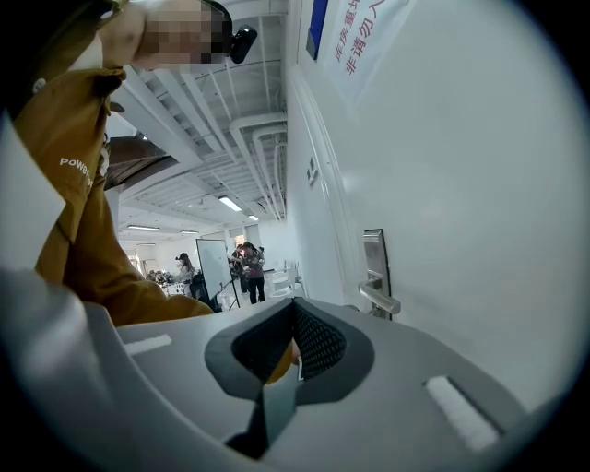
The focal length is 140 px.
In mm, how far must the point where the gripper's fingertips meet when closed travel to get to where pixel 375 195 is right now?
271

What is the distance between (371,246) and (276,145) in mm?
1473

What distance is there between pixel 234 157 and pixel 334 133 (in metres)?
1.493

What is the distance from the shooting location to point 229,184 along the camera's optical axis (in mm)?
2515

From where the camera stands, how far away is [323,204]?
63.3 centimetres

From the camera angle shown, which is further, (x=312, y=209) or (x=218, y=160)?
(x=218, y=160)

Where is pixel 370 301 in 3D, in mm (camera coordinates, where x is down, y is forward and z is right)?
(193, 342, 210)

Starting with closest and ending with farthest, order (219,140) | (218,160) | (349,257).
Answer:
1. (349,257)
2. (219,140)
3. (218,160)

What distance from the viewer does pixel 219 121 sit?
1146 millimetres

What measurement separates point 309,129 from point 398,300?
0.641m

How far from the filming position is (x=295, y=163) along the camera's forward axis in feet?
3.593

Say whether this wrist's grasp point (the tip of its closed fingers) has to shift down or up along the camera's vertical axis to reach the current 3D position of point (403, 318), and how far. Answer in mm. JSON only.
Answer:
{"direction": "down", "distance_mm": 120}

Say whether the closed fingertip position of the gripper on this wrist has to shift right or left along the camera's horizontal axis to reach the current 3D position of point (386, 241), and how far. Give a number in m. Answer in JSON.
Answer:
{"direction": "right", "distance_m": 0.195}

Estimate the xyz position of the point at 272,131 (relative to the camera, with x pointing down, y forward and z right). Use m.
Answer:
(-0.992, 1.169, -0.223)

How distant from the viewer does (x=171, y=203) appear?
8.021ft

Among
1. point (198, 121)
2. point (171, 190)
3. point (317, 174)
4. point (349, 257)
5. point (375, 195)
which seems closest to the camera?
point (375, 195)

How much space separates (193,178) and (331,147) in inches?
94.90

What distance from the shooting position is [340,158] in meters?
0.372

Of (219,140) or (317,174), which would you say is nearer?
(317,174)

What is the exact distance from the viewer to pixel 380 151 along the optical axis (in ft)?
0.703

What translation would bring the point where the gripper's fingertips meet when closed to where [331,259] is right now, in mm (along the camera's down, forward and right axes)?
(74, 551, 181)

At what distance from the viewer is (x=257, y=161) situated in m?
1.671

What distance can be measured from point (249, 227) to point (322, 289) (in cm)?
388.7

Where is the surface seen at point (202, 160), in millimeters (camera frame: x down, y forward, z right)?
(-909, 1440, -1163)

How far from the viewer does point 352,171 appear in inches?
13.03

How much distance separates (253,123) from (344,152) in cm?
110.7

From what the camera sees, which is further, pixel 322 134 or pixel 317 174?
pixel 317 174
